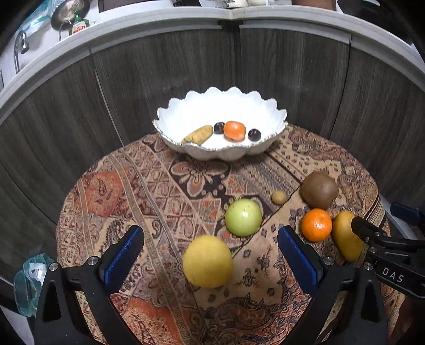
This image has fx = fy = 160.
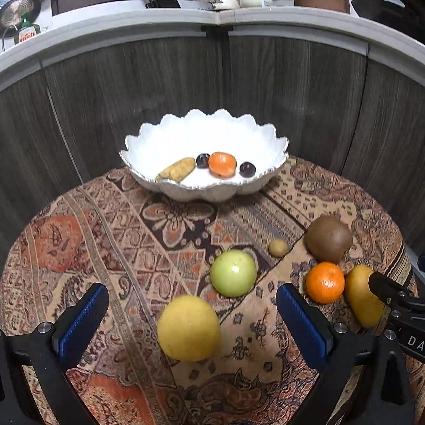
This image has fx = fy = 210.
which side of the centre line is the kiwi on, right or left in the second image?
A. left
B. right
B
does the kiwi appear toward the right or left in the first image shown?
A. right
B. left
A
